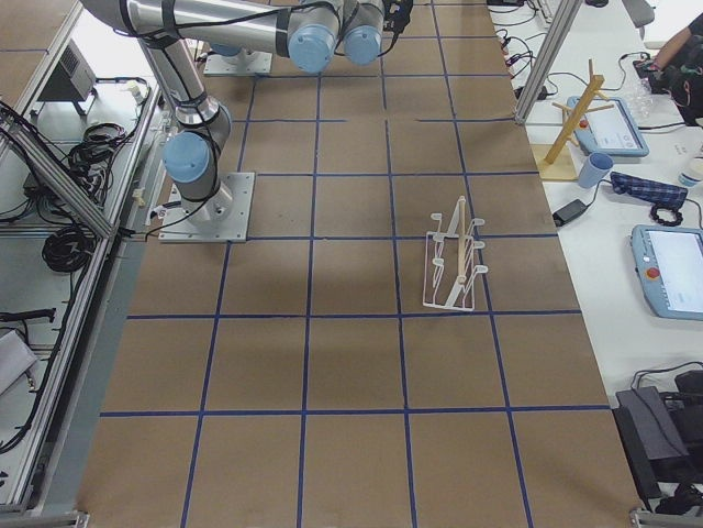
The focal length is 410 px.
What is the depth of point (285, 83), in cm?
152.0
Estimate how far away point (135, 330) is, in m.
1.046
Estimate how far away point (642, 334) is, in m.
1.108
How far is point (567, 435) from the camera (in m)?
0.915
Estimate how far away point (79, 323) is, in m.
1.764
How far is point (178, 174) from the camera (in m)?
1.028
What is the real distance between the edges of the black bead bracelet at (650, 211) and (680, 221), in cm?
9.1
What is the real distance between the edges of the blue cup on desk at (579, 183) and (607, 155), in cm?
12.1
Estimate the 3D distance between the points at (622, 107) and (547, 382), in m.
1.170
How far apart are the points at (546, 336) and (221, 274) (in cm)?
87.4
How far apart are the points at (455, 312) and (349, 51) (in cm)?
67.0
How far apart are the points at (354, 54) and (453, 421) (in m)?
0.828
